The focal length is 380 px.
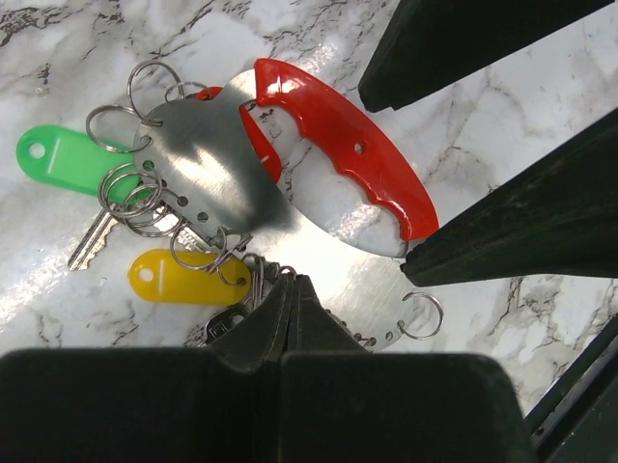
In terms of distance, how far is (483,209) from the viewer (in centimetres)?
6.5

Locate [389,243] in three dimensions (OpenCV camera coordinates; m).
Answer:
(0.039, 0.004, 0.190)

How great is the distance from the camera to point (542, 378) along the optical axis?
0.228 metres

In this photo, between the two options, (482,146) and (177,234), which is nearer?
(177,234)

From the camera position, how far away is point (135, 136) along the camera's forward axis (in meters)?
0.149

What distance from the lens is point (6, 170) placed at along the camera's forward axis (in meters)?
0.140

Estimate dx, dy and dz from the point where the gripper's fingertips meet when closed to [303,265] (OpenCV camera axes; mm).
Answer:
(3, -5, 24)

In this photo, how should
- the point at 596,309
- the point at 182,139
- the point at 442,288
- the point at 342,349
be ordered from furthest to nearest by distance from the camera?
1. the point at 596,309
2. the point at 442,288
3. the point at 182,139
4. the point at 342,349

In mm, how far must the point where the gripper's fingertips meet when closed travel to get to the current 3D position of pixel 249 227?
34

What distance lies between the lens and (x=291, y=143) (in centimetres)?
17.2

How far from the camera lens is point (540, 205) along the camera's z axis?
56mm

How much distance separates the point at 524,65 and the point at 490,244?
19.5cm

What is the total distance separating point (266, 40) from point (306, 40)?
1.9 cm

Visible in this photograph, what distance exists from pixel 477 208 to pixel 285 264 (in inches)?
4.46

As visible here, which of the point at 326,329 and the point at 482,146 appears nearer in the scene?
the point at 326,329

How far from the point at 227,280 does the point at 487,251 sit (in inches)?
4.63

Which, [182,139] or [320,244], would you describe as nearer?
[182,139]

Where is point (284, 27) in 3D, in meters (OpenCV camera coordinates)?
(-0.012, -0.093, 0.168)

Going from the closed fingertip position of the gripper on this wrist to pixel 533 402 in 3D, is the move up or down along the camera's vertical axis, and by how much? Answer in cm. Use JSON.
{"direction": "down", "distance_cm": 8.2}

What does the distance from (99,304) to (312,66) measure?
0.138m

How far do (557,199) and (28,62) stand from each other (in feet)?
0.576

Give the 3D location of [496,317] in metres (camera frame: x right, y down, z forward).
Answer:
(0.106, 0.047, 0.214)

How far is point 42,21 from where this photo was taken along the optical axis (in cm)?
14.0

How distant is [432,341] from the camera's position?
202mm

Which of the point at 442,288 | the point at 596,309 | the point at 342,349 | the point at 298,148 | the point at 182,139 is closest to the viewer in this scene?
the point at 342,349

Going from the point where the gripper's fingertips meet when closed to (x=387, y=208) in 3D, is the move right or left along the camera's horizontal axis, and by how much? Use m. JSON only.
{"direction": "right", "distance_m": 0.044}

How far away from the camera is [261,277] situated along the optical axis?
0.546ft
